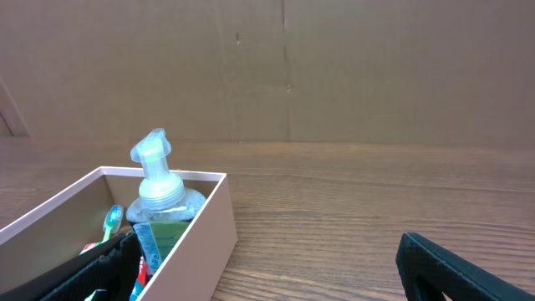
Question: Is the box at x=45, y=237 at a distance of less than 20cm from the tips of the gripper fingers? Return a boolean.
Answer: False

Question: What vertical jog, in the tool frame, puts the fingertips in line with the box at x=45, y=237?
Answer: 14.8cm down

